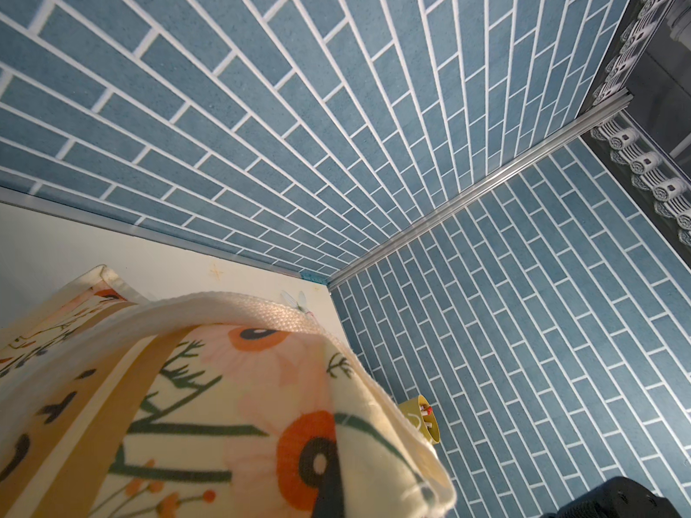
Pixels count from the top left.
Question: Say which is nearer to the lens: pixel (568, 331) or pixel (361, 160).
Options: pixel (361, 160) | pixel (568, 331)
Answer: pixel (361, 160)

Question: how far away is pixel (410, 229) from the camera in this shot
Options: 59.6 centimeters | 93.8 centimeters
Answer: 93.8 centimeters

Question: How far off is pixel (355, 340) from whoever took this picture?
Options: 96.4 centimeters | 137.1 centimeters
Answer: 96.4 centimeters

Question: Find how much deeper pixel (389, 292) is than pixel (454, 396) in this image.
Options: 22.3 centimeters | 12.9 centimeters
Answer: 12.9 centimeters

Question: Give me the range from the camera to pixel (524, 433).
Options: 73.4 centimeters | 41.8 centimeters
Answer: 73.4 centimeters

